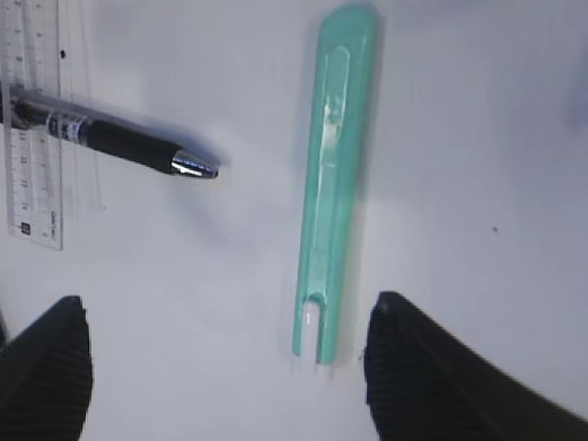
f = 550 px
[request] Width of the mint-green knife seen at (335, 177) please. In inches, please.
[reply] 0.7 in
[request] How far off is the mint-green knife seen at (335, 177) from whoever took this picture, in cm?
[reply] 17.3 cm
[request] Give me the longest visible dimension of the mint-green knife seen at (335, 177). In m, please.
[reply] 0.098 m
